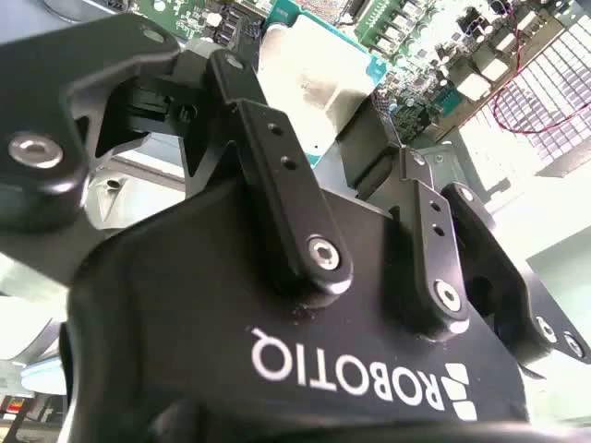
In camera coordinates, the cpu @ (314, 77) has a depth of 16cm.
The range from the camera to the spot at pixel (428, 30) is 29cm.
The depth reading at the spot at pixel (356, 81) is 16cm.
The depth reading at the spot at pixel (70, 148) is 7cm.
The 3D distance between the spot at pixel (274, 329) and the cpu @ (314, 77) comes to 12cm.
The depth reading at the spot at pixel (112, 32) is 10cm.
